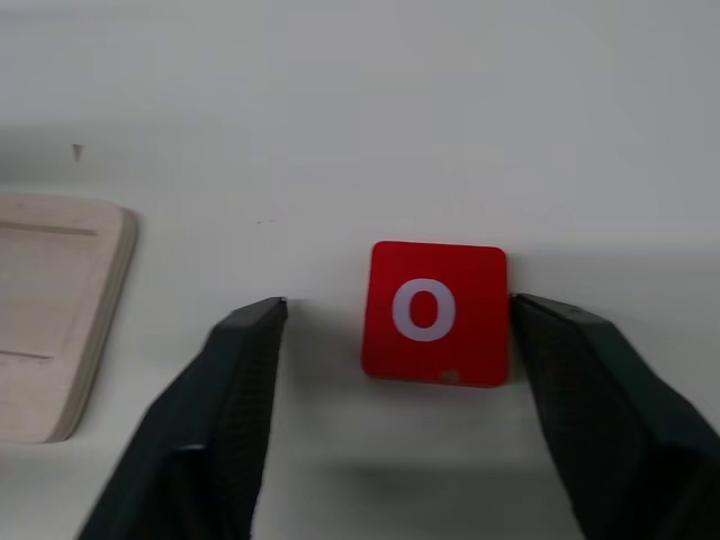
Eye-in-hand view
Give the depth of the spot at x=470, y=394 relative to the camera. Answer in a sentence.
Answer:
Measured from the camera, the spot at x=470, y=394 is 4.1 inches away.
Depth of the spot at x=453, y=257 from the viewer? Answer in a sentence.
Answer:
The distance between the lens and the spot at x=453, y=257 is 4.1 inches.
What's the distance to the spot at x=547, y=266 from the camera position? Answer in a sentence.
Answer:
From where the picture was taken, the spot at x=547, y=266 is about 4.5 inches away.
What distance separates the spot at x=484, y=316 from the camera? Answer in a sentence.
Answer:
The camera sees the spot at x=484, y=316 at a depth of 3.9 inches.
